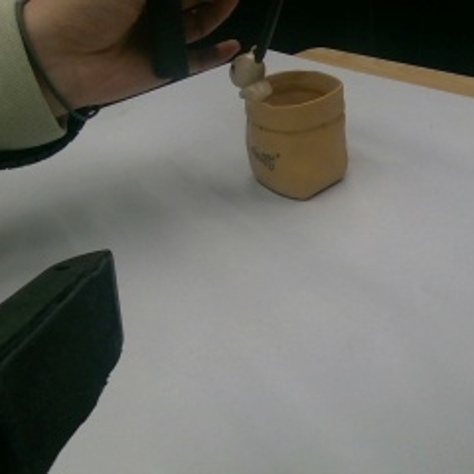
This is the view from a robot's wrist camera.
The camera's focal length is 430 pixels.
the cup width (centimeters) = 7
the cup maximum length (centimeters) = 10
